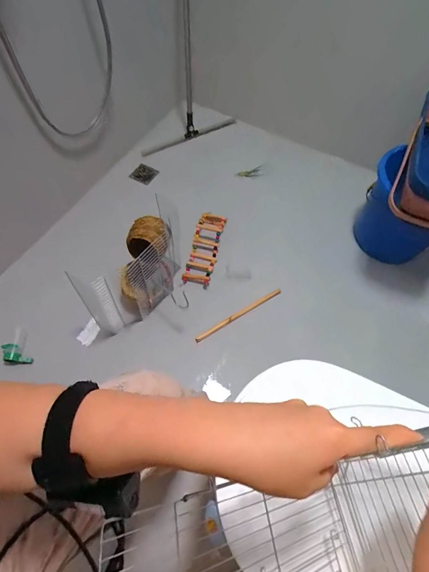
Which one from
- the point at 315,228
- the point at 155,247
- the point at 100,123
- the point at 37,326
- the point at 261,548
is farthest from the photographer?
the point at 315,228

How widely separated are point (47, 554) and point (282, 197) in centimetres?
128.6

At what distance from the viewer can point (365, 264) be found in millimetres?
1256

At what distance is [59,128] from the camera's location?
1.06m

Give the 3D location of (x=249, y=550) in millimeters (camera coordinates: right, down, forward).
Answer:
(50, 378, 472)

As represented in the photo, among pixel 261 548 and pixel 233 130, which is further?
pixel 233 130

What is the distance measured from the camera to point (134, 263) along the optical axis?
91.6cm

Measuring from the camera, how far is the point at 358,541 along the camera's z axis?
478 millimetres

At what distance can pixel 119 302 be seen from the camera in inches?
40.42

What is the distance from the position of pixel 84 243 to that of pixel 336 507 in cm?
80.0

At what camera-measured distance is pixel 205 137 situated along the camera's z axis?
141.8 centimetres

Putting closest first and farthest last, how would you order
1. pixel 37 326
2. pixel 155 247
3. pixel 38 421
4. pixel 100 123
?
pixel 38 421, pixel 155 247, pixel 37 326, pixel 100 123

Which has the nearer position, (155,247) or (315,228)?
(155,247)

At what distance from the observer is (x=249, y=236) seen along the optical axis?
53.48 inches

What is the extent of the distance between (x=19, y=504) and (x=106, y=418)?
25.3 cm

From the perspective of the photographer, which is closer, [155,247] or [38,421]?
[38,421]

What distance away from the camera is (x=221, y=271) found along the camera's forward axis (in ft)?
4.29

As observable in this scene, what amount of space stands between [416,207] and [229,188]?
694 millimetres

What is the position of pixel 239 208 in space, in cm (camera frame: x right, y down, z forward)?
(10.1, -31.7, 135.1)

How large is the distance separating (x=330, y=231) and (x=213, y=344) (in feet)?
2.12

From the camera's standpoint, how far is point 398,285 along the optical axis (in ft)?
3.97

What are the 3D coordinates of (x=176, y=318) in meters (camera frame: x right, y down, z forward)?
(-0.137, 0.117, 1.177)

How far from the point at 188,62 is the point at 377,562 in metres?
1.46
